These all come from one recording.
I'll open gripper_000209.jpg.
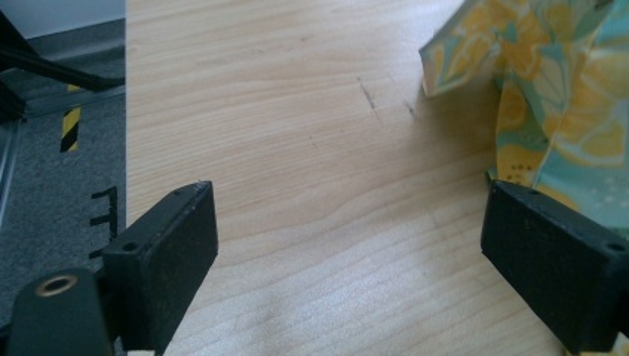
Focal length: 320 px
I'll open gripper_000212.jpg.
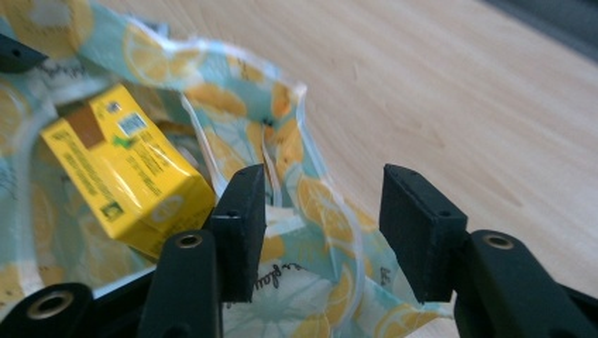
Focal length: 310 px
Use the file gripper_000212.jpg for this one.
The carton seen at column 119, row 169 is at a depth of 0.123 m.
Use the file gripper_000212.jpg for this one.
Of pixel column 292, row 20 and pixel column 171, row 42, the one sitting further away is pixel column 292, row 20.
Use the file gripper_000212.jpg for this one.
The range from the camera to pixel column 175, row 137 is 0.173 m.
